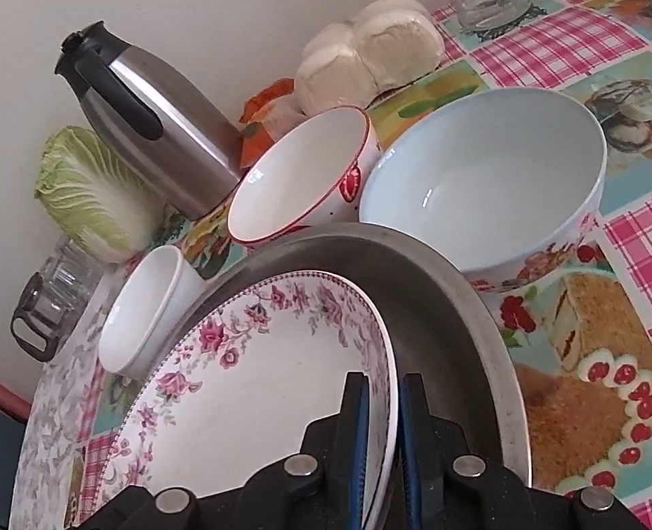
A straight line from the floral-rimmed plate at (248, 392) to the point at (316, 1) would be 51.0 cm long.
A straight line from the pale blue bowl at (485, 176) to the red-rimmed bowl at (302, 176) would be 13.6 cm long.
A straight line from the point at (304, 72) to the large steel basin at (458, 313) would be 31.4 cm long.
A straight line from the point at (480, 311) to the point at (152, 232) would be 54.2 cm long.
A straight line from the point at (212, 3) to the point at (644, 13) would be 51.4 cm long.
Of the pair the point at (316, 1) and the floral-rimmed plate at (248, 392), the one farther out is the point at (316, 1).
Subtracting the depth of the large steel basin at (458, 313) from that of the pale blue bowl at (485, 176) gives 7.6 cm.
